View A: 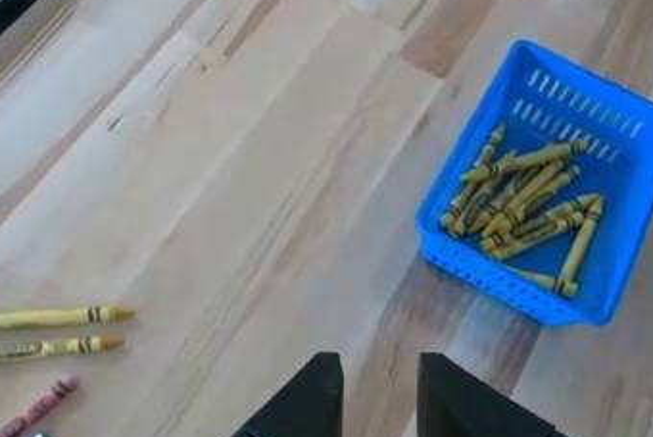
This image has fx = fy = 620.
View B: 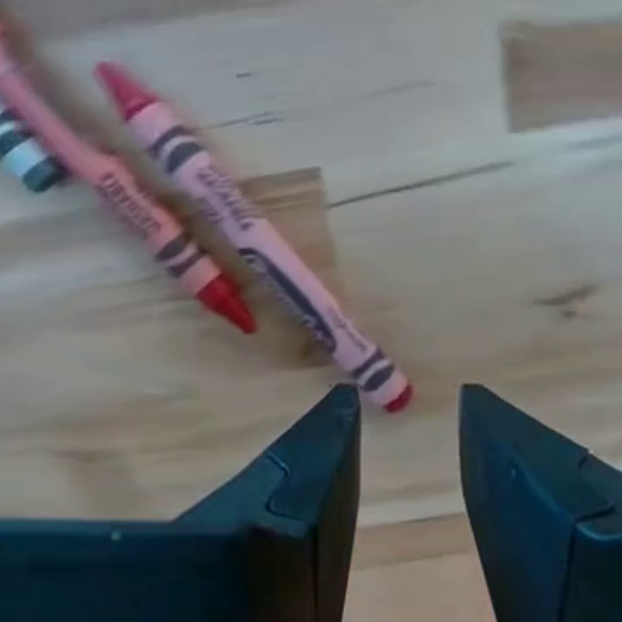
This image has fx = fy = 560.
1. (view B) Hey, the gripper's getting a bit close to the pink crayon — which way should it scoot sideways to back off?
right
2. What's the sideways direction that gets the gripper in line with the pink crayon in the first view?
left
